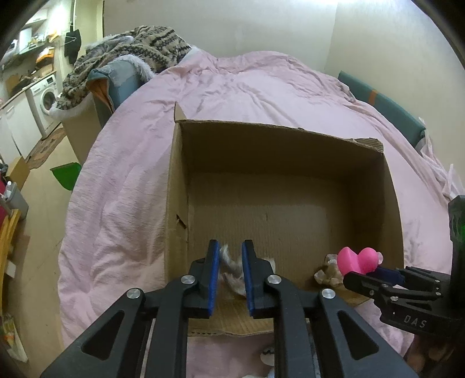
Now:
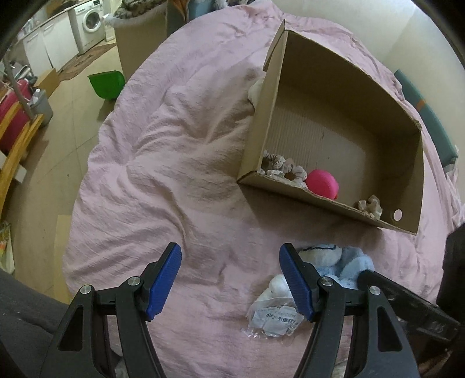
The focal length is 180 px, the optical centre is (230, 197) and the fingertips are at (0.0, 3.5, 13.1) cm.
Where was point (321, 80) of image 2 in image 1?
[246, 155]
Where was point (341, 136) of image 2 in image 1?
[290, 206]
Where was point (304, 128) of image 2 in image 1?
[243, 217]
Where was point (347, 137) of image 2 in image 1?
[299, 202]
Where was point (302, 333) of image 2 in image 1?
out of view
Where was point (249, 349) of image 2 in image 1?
out of view
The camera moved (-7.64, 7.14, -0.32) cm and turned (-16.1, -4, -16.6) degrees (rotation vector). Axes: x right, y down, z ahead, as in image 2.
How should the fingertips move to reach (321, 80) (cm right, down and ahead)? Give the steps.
Same point in image 1: (246, 155)
Lens distortion: too large to triangulate
Depth ~ 19.2 cm
Right of the camera ~ 13.1 cm
Down from the camera ~ -16.9 cm
Offset = (right, down, depth) - fingertips = (13.1, -16.9, 19.2) - (0.0, 3.5, 13.1) = (13.1, -20.4, 6.1) cm
Between the fingers? no
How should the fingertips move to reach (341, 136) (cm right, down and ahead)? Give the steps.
Same point in image 1: (290, 206)
Lens distortion: too large to triangulate
Depth ~ 24.3 cm
Right of the camera ~ 18.3 cm
Down from the camera ~ -10.1 cm
Offset = (right, down, depth) - fingertips = (18.3, -10.1, 24.3) - (0.0, 3.5, 13.1) = (18.3, -13.6, 11.2) cm
Between the fingers? no
